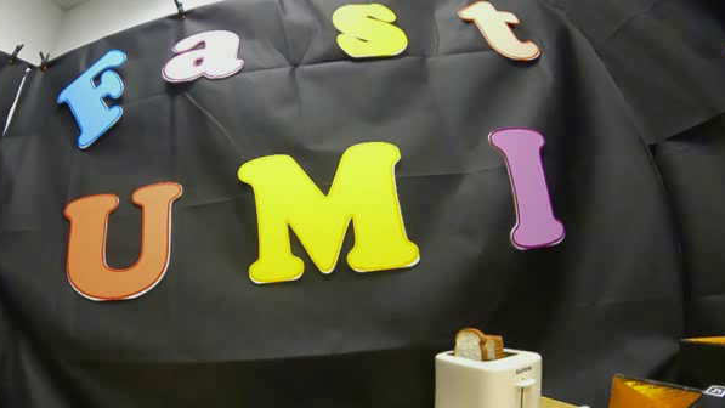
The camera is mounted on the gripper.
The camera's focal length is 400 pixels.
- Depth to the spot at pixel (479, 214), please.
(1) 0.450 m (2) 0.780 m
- (2)
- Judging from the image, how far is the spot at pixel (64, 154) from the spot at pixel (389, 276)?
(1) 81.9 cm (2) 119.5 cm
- (1)
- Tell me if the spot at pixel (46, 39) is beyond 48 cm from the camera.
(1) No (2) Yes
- (2)
